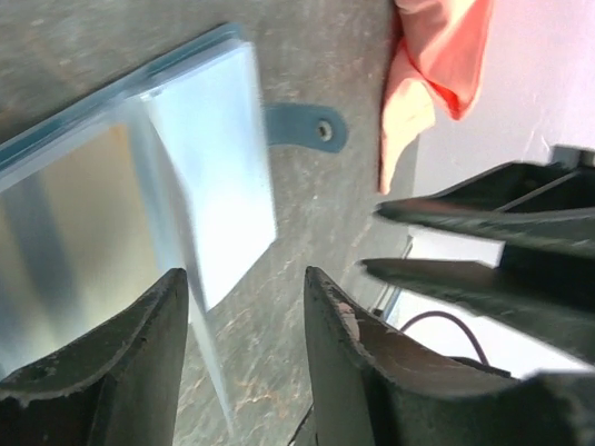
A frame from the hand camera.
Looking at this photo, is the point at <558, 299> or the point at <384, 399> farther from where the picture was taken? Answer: The point at <558, 299> is further.
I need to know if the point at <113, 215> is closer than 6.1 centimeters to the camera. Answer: Nope.
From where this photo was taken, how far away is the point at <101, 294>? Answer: Close to 14 centimeters.
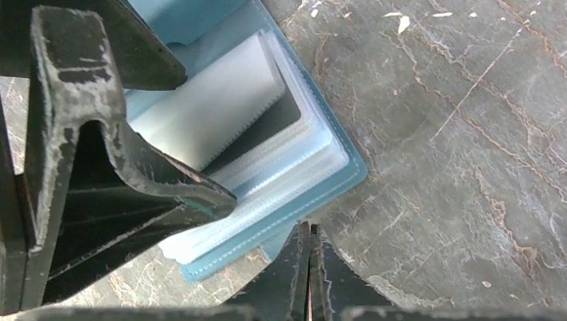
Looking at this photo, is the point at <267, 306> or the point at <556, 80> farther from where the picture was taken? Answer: The point at <556, 80> is further.
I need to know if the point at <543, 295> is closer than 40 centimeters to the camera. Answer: Yep.
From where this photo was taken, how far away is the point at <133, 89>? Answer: Close to 21 centimeters.
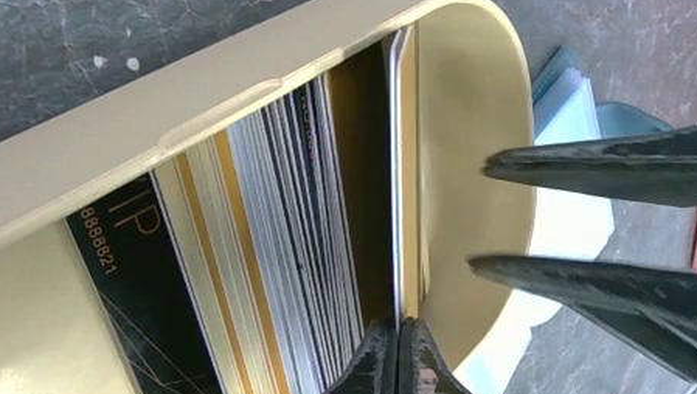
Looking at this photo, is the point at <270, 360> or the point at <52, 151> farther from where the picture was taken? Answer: The point at <270, 360> is further.
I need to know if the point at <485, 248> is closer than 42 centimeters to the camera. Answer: Yep.
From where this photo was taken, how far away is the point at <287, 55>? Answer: Close to 13 centimeters.
